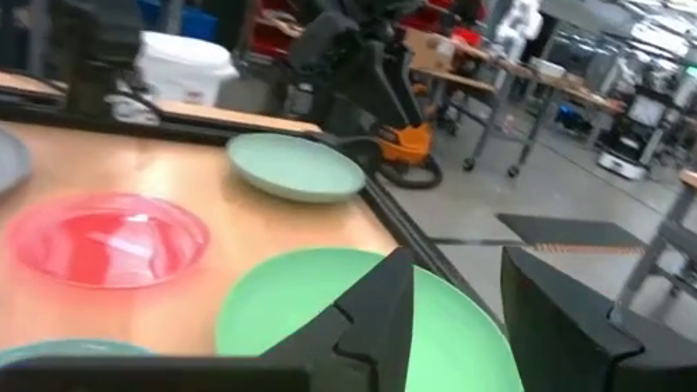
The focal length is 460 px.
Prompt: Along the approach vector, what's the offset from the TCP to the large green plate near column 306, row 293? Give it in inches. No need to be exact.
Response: 11 in

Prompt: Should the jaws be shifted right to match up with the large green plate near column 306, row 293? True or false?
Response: False

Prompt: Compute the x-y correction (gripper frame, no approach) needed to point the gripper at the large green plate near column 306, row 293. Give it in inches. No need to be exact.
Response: Left: 4 in, down: 7 in

